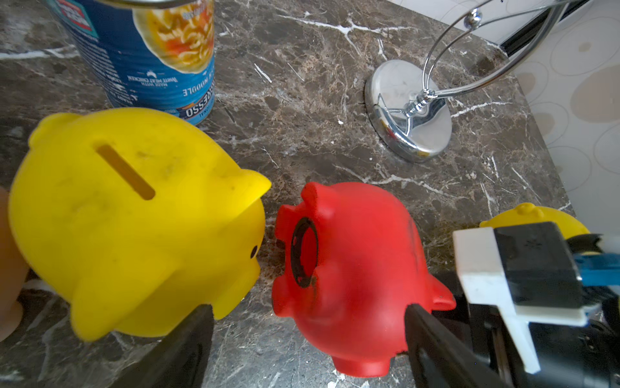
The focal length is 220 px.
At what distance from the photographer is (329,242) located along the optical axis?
121 millimetres

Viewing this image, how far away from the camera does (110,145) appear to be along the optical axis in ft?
0.286

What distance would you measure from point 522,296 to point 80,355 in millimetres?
254

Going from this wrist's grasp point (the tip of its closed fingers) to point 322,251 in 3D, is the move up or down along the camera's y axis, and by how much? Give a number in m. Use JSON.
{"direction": "up", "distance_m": 0.020}

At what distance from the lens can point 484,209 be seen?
1.105ft

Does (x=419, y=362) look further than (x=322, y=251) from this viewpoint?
No

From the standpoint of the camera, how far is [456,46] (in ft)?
1.464

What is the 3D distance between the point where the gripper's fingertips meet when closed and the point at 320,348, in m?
0.045

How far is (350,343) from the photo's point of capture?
114 mm

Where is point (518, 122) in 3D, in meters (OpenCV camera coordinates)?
(0.454, -0.144, 0.465)

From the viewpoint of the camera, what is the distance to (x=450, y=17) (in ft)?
1.570

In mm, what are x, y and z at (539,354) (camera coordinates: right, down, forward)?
(148, 96, 137)

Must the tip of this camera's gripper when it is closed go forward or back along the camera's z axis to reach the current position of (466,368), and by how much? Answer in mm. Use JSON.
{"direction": "back", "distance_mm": 33}

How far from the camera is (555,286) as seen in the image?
9.6 centimetres

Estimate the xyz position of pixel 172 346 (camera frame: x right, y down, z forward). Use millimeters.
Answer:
(-44, 46, 70)

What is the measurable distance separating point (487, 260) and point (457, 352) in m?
0.067

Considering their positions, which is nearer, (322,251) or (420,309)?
(420,309)

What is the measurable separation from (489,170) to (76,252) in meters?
0.495

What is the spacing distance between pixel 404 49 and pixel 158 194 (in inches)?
16.83

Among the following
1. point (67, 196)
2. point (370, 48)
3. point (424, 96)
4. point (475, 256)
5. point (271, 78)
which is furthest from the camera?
point (370, 48)

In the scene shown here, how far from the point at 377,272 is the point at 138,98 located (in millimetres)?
185

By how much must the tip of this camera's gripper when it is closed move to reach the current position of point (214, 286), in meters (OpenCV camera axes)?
(-0.046, -0.007, 0.013)

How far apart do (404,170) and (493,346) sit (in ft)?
0.625

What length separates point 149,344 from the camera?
149 mm

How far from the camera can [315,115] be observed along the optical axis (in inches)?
10.14

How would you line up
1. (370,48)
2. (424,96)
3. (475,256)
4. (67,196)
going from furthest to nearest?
(370,48)
(424,96)
(475,256)
(67,196)

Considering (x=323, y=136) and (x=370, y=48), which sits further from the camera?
(x=370, y=48)
